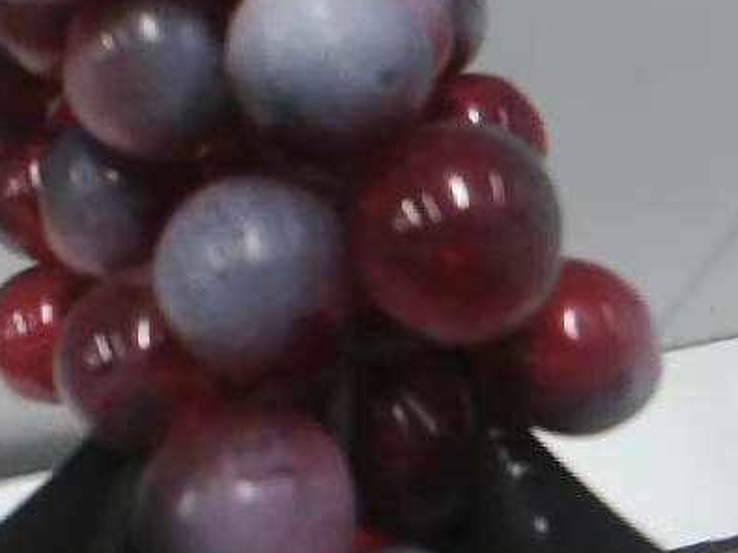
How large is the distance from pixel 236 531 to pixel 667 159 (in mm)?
372

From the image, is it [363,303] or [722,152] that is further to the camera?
[722,152]

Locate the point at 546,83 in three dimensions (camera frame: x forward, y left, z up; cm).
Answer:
(35.2, -6.8, 7.4)

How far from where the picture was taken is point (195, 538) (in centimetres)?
7.8

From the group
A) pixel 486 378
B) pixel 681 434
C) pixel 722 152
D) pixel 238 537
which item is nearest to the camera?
pixel 238 537

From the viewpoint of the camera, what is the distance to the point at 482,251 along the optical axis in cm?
7.8

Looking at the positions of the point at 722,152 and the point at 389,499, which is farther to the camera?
the point at 722,152

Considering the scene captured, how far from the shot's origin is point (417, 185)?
0.079 meters

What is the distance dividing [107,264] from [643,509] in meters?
0.437

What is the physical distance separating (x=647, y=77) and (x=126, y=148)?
1.024ft

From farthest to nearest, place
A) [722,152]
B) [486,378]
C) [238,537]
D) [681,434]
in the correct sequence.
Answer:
1. [681,434]
2. [722,152]
3. [486,378]
4. [238,537]

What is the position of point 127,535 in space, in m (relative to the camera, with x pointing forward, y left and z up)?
(0.082, 0.021, -0.023)

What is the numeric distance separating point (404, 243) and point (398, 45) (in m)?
0.017

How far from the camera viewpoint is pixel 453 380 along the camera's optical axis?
10.1 cm

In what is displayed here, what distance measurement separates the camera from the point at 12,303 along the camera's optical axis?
0.109 meters

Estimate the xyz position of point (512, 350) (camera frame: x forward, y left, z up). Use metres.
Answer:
(0.096, -0.015, -0.007)

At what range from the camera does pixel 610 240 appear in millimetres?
455

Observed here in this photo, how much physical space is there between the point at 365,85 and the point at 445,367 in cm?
3.7

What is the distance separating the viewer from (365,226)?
81mm

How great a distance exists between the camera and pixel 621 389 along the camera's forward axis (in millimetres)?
95

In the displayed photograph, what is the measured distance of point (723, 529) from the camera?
48.6 centimetres

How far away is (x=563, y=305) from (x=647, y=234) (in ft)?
1.258
